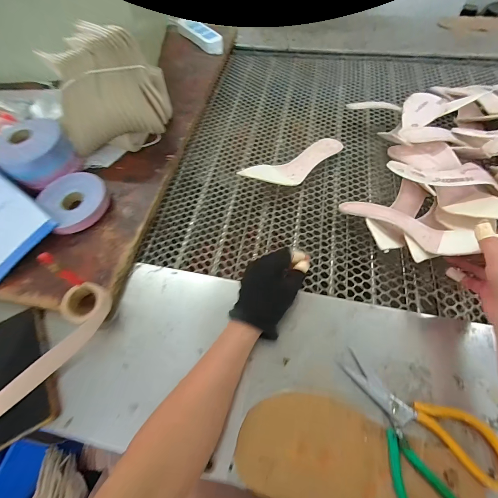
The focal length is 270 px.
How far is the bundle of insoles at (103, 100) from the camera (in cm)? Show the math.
Opposite edges: (82, 20), (132, 152)
True size ≈ 26.6 cm
Size in pixels = √((132 − 82)² + (152 − 20)²) = 141 px
Distance = focal length × true size ÷ size in pixels = 270 × 26.6 ÷ 141 = 50.9 cm
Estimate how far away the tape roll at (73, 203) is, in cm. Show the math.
Opposite edges: (50, 216), (105, 183)
True size ≈ 11.1 cm
Size in pixels = √((105 − 50)² + (216 − 183)²) = 64 px
Distance = focal length × true size ÷ size in pixels = 270 × 11.1 ÷ 64 = 46.8 cm
